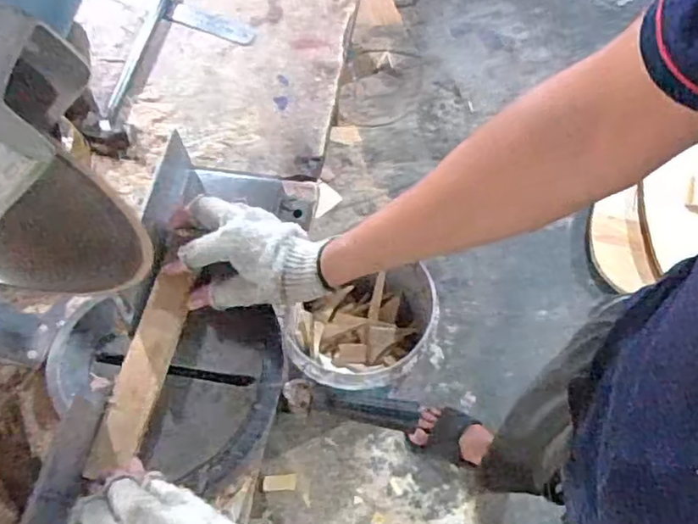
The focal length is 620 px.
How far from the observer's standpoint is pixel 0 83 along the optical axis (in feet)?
0.701

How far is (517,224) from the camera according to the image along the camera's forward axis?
0.451 m

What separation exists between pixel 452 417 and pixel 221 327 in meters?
0.846

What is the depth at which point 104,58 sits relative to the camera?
80.0 centimetres

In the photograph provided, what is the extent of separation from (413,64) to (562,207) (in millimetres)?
1386

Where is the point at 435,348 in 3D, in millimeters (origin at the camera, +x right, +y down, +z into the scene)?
(191, 191, 1368)

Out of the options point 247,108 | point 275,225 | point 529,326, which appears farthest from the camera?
point 529,326

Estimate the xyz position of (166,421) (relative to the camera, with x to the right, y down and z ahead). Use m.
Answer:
(-0.157, 0.138, 0.535)

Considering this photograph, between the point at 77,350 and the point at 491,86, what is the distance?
54.98 inches

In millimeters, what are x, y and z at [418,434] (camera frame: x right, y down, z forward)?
(145, 358, 1290)

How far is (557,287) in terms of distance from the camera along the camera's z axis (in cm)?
141.3

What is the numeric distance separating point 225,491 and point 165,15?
2.013ft

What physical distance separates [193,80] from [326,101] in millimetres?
171

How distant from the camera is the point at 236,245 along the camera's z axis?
1.807 ft

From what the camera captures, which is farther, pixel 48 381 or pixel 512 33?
pixel 512 33

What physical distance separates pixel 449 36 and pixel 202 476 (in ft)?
5.046

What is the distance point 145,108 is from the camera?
76.3cm

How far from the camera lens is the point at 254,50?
0.803 meters

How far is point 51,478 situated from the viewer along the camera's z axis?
46.8cm

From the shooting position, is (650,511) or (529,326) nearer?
(650,511)

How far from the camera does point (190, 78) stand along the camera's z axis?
2.573ft

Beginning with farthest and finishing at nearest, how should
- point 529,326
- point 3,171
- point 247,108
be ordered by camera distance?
point 529,326 > point 247,108 > point 3,171

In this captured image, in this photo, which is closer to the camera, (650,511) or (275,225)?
(650,511)
